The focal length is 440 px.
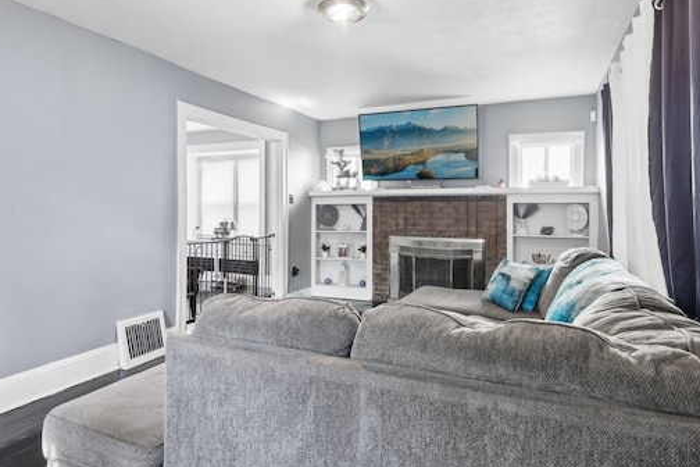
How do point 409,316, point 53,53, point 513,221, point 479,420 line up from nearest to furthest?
point 479,420 → point 409,316 → point 53,53 → point 513,221

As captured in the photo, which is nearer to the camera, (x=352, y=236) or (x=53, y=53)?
(x=53, y=53)

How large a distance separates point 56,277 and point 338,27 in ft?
8.33

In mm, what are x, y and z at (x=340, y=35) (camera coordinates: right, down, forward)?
(-66, -1464, 3198)

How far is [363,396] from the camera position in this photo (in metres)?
1.05

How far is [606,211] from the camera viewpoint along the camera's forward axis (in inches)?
159

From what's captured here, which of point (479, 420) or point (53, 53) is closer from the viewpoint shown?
point (479, 420)

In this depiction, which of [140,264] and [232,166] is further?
[232,166]

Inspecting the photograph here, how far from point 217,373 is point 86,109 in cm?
269

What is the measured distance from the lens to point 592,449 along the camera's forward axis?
849mm

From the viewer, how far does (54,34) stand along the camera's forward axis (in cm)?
289

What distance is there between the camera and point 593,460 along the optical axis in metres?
0.85

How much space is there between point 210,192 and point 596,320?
6470mm

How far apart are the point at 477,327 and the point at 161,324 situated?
127 inches

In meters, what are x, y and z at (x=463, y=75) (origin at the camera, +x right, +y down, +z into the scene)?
(1.09, -1.52, 4.16)

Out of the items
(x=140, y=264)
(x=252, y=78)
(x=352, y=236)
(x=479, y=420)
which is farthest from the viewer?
(x=352, y=236)

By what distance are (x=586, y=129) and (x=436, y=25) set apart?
2.82 m

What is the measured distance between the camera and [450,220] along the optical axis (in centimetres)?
525

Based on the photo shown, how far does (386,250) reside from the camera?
18.4 ft

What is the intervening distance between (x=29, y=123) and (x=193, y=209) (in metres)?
4.45

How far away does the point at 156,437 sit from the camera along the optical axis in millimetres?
1381

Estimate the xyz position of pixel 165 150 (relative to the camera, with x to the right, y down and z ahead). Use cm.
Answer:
(-156, -70, 374)

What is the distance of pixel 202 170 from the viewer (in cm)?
711
